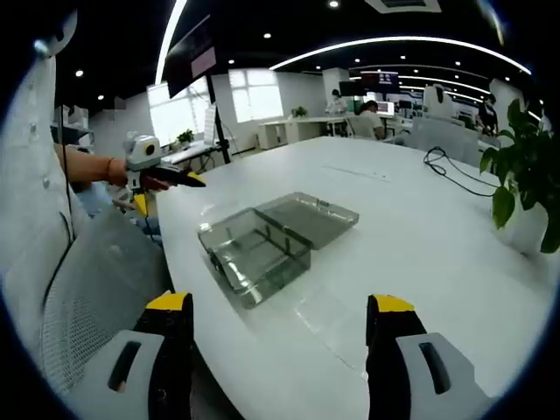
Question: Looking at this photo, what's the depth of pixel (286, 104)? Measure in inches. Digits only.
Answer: 208.6

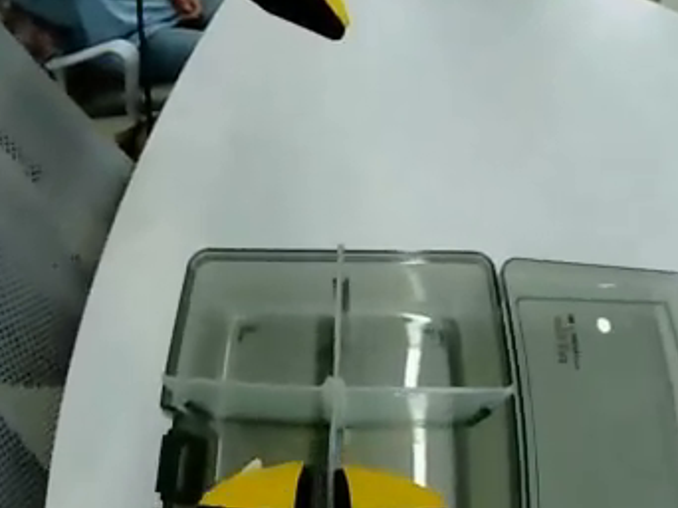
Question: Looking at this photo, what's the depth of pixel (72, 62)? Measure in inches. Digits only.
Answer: 30.1

